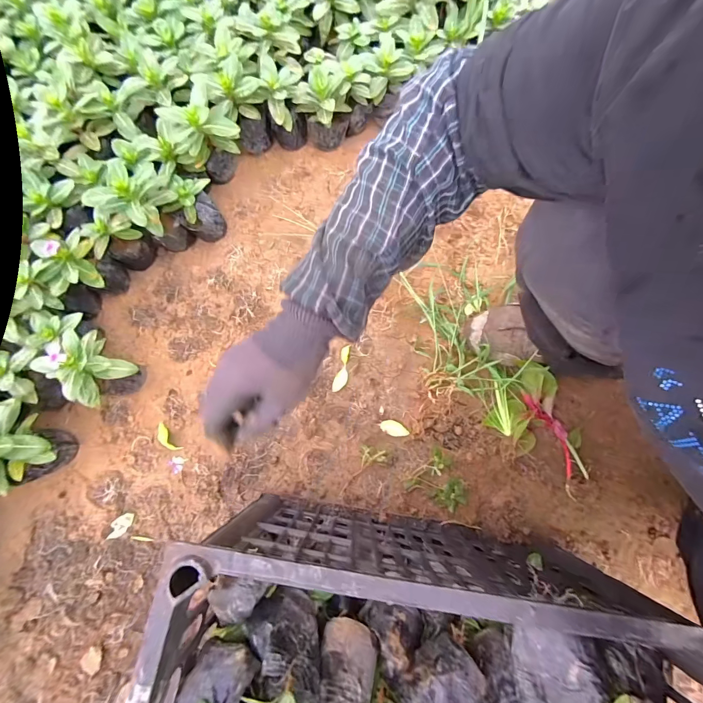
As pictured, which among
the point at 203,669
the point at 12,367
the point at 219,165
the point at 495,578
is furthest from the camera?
the point at 219,165

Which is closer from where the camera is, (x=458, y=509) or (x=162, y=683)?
(x=162, y=683)

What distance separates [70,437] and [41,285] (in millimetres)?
240

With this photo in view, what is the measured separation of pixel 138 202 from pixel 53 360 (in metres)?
0.261

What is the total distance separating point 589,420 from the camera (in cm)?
54.1

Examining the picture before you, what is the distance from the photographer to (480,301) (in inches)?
23.37

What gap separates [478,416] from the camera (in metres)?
0.552

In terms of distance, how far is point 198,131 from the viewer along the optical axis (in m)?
0.566

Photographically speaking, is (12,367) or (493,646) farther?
(12,367)

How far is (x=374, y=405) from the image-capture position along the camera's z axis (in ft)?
1.879

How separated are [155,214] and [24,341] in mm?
275

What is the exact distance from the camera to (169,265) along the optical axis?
2.063 feet

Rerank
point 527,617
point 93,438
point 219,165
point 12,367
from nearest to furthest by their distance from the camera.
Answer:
point 527,617 → point 12,367 → point 93,438 → point 219,165

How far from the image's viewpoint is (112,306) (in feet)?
2.001

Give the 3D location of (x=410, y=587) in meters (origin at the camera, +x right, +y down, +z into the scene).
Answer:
(0.046, 0.183, 0.262)

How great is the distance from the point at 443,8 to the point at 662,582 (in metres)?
1.017

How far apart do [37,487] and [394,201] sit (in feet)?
2.240

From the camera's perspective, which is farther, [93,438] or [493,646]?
[93,438]

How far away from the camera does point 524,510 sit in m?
0.518

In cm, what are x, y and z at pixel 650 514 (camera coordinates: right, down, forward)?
(45.0, 24.5, 51.0)

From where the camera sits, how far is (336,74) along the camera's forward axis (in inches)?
23.28

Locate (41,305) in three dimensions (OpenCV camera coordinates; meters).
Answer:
(-0.466, -0.069, 0.510)

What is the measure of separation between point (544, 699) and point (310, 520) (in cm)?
30.3
